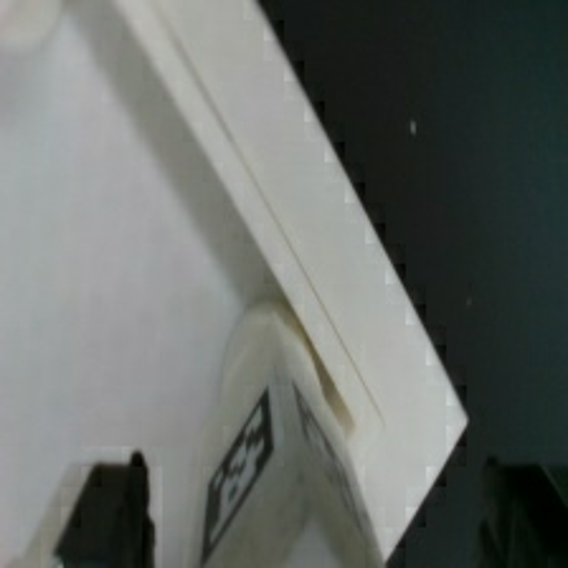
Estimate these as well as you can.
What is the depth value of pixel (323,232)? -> 4.7 in
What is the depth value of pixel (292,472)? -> 2.8 in
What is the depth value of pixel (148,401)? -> 5.7 in
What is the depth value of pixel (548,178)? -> 6.1 in
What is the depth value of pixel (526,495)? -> 2.9 in
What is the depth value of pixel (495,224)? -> 6.1 in
